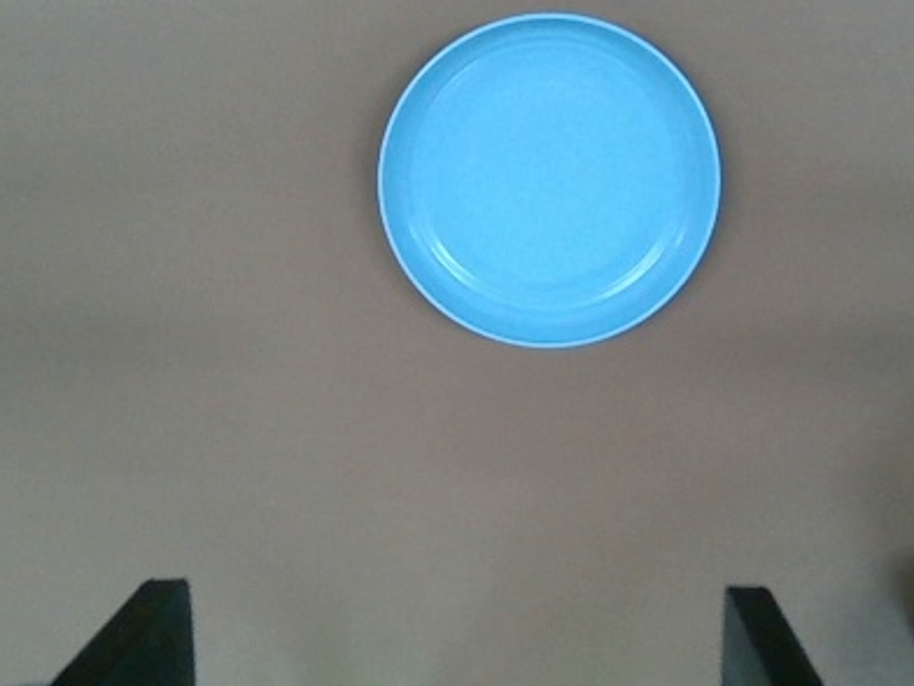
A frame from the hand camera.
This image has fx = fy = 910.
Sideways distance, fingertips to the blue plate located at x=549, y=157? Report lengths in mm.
28 mm right.
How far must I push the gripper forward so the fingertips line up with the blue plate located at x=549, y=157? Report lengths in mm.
385 mm.
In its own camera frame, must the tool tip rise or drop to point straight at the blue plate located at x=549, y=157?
Up.
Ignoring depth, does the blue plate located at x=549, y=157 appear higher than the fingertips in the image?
Yes.
